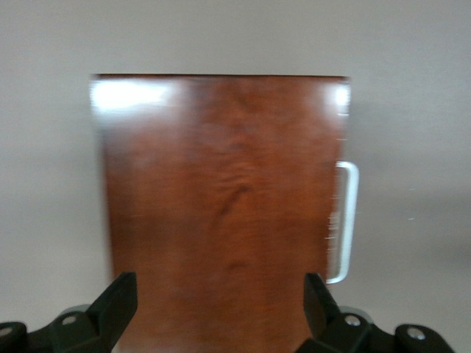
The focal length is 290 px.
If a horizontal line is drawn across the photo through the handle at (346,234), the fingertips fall below it.
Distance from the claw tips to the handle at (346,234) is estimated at 16.8 inches.
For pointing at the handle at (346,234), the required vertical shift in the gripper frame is down.
